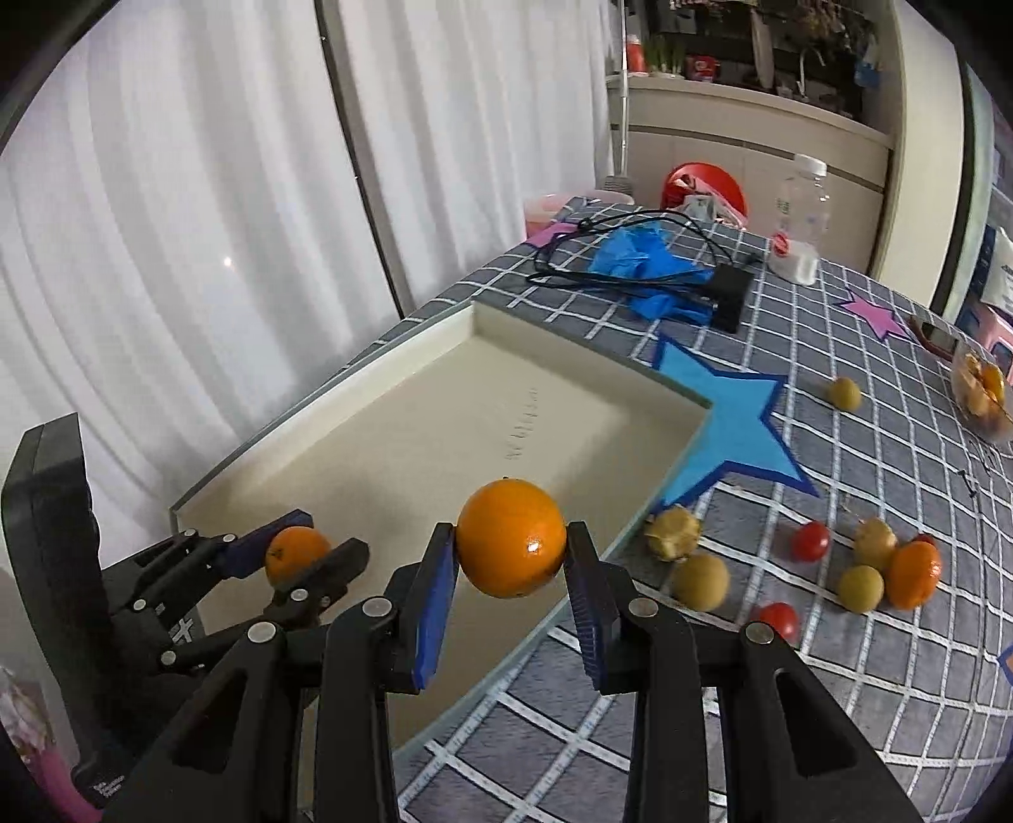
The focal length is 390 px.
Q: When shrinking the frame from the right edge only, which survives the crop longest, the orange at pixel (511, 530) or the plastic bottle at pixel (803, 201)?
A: the orange
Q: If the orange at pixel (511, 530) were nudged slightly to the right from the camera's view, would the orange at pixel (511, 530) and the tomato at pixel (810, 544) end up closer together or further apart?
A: closer together
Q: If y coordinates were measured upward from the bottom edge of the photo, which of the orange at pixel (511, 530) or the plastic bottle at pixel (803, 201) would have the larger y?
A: the plastic bottle
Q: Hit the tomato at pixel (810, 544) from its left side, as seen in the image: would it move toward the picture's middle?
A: no
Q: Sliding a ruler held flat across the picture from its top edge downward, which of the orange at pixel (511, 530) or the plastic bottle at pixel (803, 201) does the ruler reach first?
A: the plastic bottle
